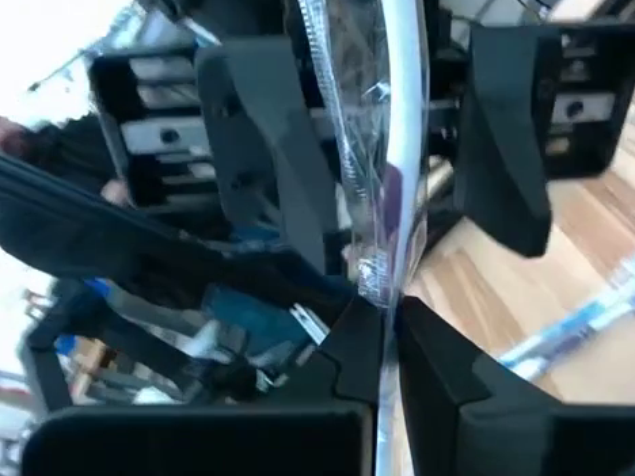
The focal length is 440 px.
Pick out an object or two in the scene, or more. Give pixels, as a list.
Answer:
- wrapped toothbrush (377, 143)

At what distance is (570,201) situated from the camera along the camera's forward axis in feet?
1.432

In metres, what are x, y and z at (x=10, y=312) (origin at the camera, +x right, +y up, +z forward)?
(-2.548, -0.621, 3.796)

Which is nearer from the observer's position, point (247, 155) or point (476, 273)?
point (247, 155)

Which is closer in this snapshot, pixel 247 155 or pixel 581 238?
pixel 247 155

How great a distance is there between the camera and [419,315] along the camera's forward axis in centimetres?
9.1

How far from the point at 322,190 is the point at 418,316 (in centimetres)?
3.4

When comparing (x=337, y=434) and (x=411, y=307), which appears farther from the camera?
(x=411, y=307)

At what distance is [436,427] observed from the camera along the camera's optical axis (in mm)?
67

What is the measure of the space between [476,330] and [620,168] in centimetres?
21.5

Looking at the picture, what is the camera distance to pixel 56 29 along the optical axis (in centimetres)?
370.7

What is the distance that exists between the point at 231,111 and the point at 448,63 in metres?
0.070

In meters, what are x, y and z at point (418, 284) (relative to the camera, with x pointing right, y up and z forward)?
(0.139, -0.063, 0.596)

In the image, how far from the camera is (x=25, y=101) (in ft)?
12.240

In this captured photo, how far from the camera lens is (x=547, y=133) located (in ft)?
0.474

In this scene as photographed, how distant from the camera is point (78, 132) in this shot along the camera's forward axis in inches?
40.76

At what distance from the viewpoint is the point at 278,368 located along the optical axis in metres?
0.814

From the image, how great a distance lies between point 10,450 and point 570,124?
3.288 meters
